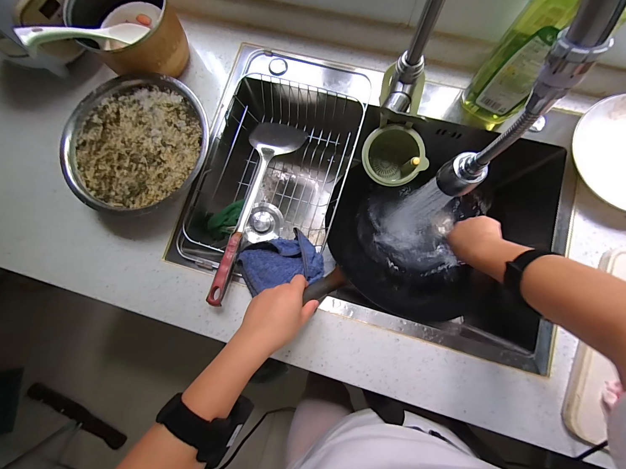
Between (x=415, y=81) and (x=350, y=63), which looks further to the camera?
(x=350, y=63)

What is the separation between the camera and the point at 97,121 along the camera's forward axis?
458 mm

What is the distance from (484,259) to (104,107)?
0.65 m

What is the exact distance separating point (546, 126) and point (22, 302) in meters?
1.79

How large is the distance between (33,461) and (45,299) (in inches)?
23.22

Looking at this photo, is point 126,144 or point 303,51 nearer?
point 126,144

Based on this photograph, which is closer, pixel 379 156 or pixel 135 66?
pixel 135 66

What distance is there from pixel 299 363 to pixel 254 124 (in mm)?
465

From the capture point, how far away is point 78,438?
1.13 m

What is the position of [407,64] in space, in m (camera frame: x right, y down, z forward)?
(0.149, -0.266, 0.426)

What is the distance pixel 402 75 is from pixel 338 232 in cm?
28.9

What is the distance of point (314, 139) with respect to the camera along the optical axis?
0.57 metres

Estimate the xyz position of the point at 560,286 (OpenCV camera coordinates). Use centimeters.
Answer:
(24.5, 5.2, 27.0)

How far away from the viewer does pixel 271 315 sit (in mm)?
331

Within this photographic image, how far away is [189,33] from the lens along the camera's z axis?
1.768 feet

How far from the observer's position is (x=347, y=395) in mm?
650

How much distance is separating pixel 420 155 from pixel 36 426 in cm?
164.8

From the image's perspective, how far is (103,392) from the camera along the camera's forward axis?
1.16m

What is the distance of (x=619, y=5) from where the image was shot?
0.540 ft

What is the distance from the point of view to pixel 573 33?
181 millimetres

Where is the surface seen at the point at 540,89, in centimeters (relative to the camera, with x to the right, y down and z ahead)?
(17.8, -11.3, 21.3)
